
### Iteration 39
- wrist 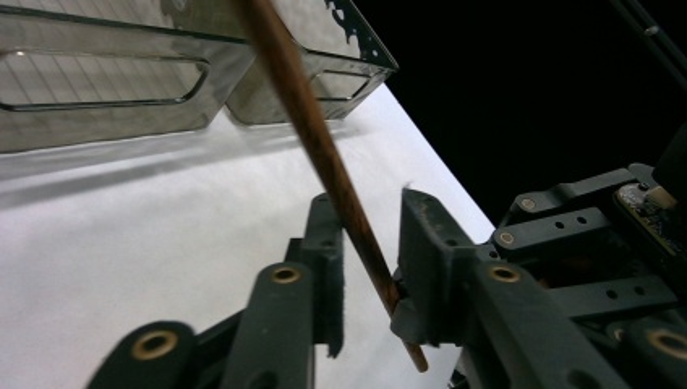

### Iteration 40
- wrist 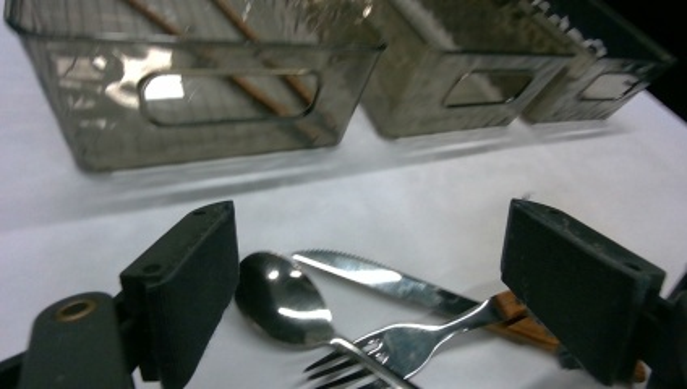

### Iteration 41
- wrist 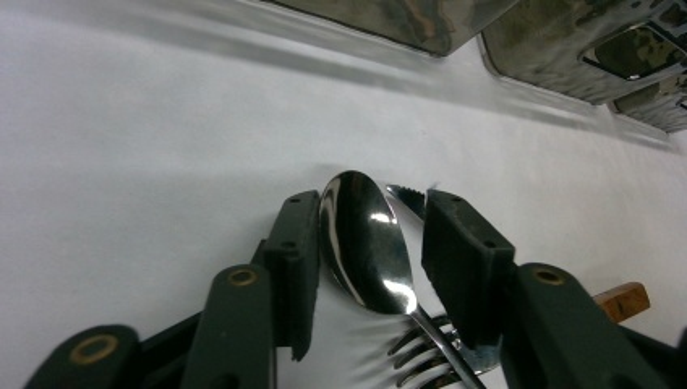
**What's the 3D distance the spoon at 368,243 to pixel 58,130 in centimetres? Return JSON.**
{"result_cm": 8.1}

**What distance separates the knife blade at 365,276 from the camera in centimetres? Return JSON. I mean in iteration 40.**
{"result_cm": 18.5}

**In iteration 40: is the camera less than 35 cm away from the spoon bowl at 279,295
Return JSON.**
{"result": true}

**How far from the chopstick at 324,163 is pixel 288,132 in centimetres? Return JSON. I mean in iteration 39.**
{"result_cm": 21.7}

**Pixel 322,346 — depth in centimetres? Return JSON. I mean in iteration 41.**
{"result_cm": 10.4}

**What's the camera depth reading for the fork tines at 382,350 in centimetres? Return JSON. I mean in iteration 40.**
{"result_cm": 16.5}

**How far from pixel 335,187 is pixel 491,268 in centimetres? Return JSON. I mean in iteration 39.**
{"result_cm": 3.6}

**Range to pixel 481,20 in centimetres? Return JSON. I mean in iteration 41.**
{"result_cm": 15.4}

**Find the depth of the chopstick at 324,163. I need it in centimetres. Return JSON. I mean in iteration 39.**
{"result_cm": 8.5}

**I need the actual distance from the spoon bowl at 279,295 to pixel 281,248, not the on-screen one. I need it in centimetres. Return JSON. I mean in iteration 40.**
{"result_cm": 3.3}

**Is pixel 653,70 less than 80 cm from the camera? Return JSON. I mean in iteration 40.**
{"result": true}

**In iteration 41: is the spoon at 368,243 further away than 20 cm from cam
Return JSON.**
{"result": false}

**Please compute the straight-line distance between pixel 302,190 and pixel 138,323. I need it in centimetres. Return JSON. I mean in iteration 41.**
{"result_cm": 5.7}

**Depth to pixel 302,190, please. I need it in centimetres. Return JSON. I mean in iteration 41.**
{"result_cm": 11.5}

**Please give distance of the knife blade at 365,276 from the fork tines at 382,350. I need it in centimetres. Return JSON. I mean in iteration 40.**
{"result_cm": 3.7}

